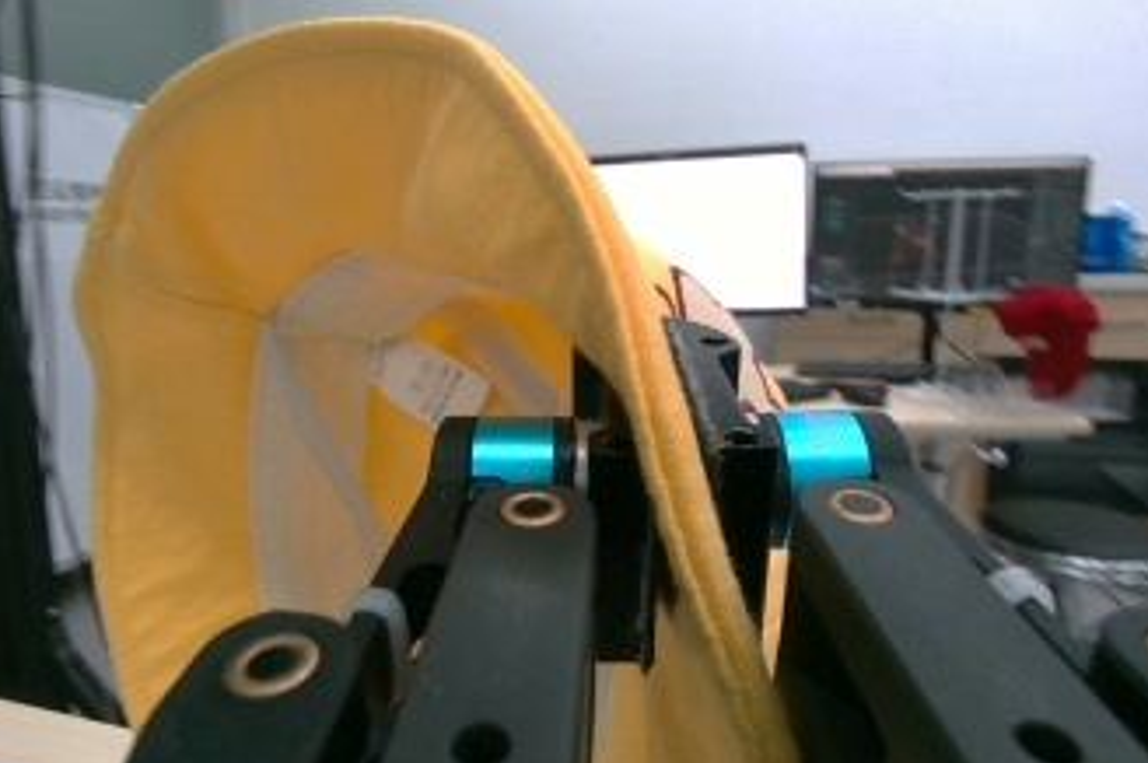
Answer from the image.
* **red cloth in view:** yep
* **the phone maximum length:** can't see any phone
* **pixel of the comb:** comb not visible
